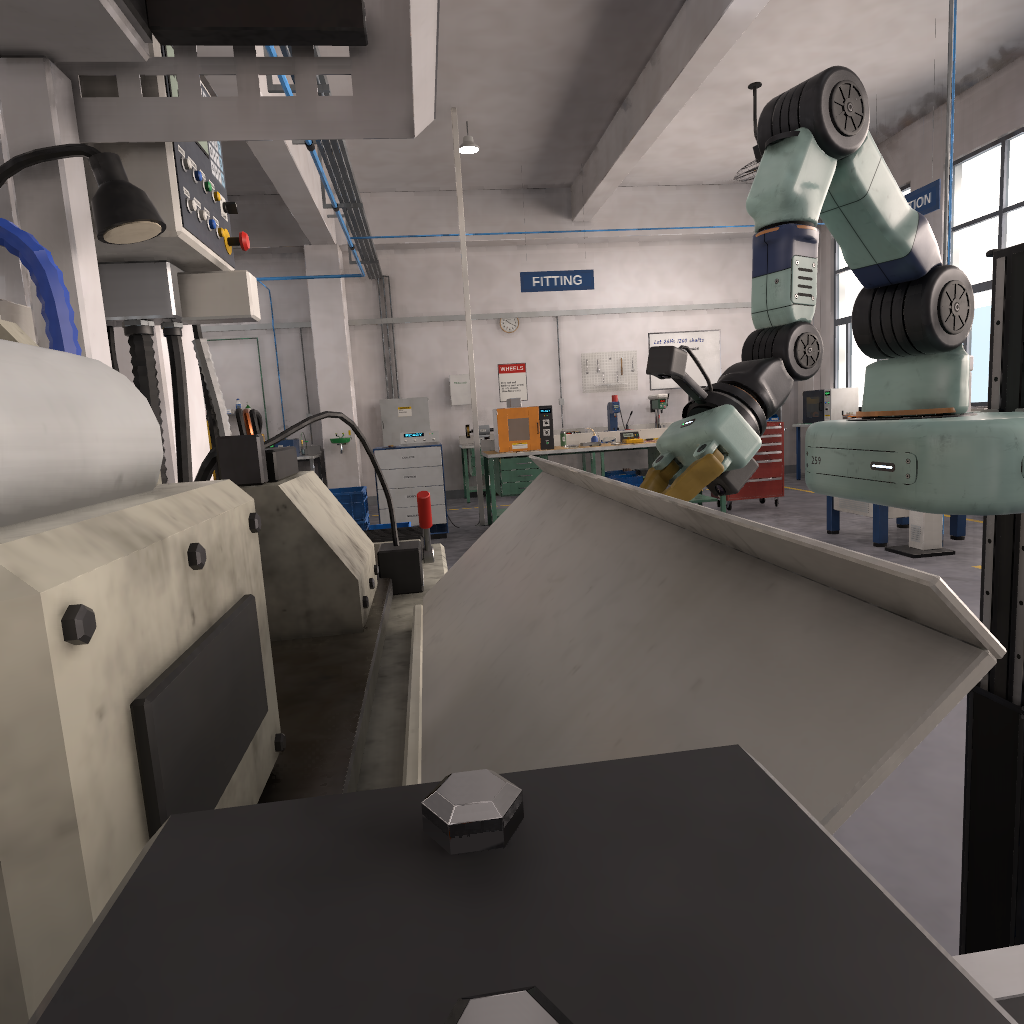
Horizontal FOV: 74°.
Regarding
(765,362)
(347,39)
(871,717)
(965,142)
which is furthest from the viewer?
(965,142)

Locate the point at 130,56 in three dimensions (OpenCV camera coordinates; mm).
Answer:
(-590, -705, 1051)

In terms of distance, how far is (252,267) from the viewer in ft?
32.440

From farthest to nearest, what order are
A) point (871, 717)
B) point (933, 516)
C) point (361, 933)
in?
point (933, 516), point (871, 717), point (361, 933)

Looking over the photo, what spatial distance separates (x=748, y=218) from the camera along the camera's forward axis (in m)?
10.361

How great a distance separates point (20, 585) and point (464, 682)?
1.179 feet

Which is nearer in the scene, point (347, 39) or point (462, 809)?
point (462, 809)

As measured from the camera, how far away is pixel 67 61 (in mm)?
1053

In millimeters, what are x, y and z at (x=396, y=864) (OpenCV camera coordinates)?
(-11, 32, 62)

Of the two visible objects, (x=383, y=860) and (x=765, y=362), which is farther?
(x=765, y=362)

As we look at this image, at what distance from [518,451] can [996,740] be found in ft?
21.133

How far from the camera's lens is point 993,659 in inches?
7.69

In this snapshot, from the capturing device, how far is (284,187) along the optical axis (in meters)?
7.229

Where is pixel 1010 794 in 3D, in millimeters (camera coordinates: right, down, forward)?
(557, 316, 759)

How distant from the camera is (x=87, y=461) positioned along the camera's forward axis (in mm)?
320

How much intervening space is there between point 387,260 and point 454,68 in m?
3.949

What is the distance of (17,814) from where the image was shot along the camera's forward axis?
210 millimetres

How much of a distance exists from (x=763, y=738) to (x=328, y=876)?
8.29 inches

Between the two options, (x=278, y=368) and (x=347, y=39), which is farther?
(x=278, y=368)

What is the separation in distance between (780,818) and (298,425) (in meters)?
0.946

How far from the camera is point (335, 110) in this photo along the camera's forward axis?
115.3cm

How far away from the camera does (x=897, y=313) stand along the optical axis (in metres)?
0.667

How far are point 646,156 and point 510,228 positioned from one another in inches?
83.42
